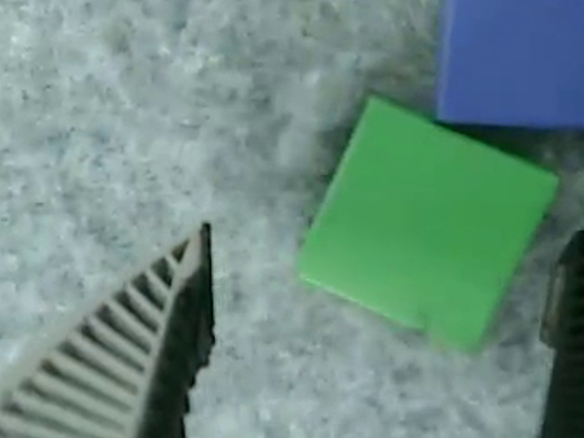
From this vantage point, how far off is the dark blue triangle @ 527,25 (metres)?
0.129 m
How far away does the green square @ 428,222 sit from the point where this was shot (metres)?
0.137 m
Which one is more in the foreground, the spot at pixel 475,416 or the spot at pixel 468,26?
the spot at pixel 468,26
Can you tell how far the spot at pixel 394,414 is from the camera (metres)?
0.156 m
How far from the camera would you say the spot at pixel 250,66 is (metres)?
0.143 m
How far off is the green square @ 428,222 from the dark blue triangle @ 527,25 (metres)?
0.038 m
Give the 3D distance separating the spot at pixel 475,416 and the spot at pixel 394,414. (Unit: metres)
0.016 m
